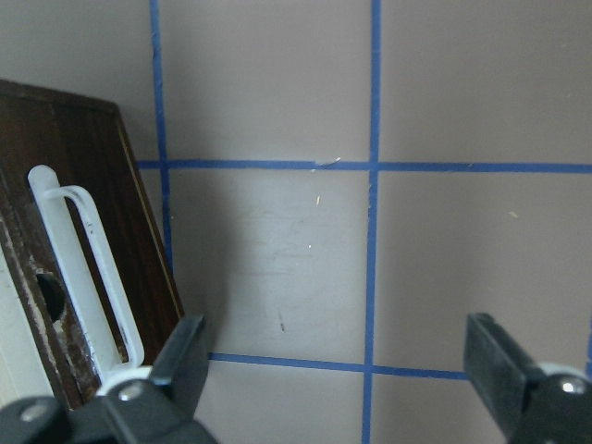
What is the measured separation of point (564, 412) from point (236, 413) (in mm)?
510

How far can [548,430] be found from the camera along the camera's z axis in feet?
0.261

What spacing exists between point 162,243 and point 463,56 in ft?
1.267

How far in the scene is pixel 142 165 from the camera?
19.58 inches

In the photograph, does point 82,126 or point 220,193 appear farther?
point 220,193

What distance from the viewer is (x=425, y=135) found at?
451mm

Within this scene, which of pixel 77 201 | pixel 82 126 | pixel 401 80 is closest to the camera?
pixel 77 201

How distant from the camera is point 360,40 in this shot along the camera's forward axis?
443 mm

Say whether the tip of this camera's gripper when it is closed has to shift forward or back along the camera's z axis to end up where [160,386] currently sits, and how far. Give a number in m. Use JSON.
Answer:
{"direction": "back", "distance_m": 0.052}

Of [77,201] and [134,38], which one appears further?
[134,38]

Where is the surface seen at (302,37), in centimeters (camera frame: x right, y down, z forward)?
(-0.1, -19.0, 45.0)

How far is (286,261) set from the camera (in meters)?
0.495

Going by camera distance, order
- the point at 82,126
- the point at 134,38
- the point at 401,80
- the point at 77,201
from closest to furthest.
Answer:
the point at 77,201, the point at 82,126, the point at 401,80, the point at 134,38

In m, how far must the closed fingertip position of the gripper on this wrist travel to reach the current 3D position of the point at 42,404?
0.094

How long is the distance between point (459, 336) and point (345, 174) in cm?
22.1

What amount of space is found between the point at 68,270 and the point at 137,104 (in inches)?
8.66

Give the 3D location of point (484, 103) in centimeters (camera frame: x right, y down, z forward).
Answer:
(18.3, -11.9, 43.8)

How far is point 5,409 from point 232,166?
1.319 feet

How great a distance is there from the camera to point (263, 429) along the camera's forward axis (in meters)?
0.537

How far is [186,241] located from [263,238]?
9.2 cm

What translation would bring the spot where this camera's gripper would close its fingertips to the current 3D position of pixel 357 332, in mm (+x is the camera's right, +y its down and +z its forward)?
(51, 90, 339)

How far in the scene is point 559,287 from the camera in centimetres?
45.9

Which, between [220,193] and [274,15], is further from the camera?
[220,193]

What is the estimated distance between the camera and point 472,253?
0.465m

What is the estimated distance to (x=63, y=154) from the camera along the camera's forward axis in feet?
1.249

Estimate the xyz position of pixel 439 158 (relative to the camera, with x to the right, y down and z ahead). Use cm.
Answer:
(14.3, -6.5, 45.3)

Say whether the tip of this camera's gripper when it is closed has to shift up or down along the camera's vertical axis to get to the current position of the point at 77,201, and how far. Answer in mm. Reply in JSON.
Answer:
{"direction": "up", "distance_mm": 54}
